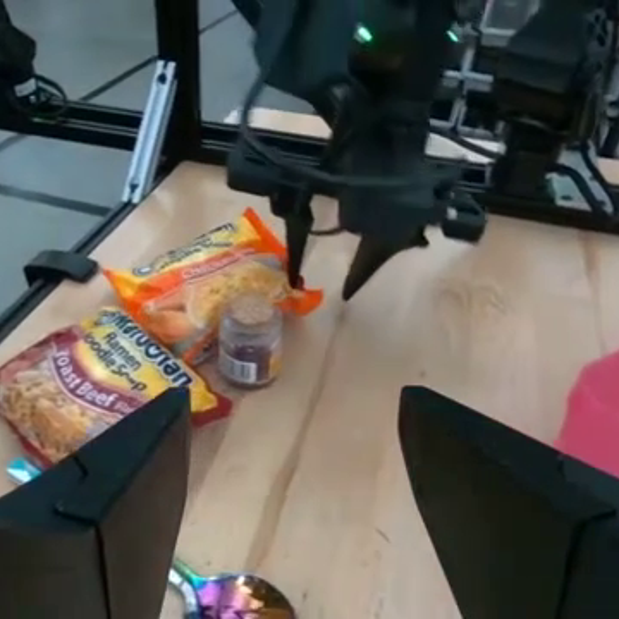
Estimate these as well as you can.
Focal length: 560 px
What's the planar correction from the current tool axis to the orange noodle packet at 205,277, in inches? left: 1.4 / down: 2.5
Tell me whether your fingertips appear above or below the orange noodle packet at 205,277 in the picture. below
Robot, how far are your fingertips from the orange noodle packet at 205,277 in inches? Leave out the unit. 11.6
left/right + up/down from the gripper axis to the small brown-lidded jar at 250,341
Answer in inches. left: 0.2 / down: 3.3
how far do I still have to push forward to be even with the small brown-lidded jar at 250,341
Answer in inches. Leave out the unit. 8.7
